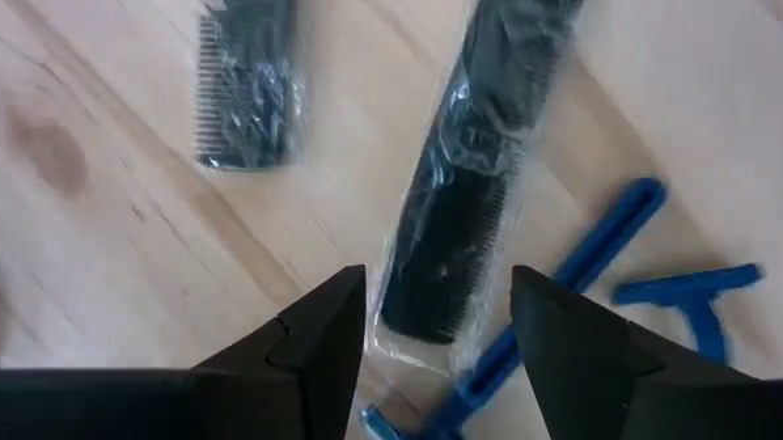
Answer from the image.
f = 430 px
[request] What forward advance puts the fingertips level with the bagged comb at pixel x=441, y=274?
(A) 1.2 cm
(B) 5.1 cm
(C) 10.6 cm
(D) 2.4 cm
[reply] D
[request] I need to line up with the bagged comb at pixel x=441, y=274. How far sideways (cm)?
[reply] Right by 0.2 cm.
